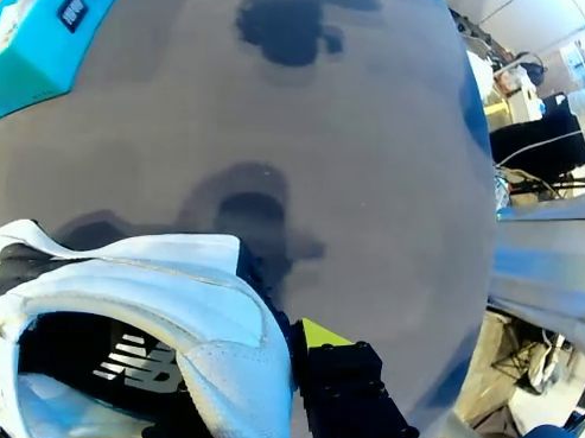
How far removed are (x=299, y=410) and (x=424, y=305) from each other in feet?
0.678

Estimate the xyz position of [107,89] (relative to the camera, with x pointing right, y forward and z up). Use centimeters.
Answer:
(-22.6, 21.6, 16.3)

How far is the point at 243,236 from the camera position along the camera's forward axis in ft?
0.799

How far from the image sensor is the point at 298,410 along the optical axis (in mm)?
247

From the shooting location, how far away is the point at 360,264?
0.866ft

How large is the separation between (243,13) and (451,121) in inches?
12.87

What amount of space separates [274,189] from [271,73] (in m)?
0.137

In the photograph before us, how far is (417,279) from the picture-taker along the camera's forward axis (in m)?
0.277

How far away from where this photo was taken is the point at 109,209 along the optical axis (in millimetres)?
218

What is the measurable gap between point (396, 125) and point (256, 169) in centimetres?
18.0

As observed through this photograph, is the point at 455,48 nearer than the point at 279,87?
No

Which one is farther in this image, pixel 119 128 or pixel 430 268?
pixel 430 268

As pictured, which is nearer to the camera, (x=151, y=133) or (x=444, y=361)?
(x=151, y=133)

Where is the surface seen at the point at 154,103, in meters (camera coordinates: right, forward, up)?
(-0.152, 0.228, 0.130)

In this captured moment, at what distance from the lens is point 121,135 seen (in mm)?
221

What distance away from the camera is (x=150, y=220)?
0.227 m

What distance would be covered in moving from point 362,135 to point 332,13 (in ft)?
0.664

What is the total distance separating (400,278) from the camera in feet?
0.894

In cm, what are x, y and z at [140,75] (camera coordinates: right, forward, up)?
(-18.0, 22.4, 17.5)

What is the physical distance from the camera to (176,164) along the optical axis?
233 millimetres

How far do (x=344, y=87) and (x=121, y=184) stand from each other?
276 millimetres
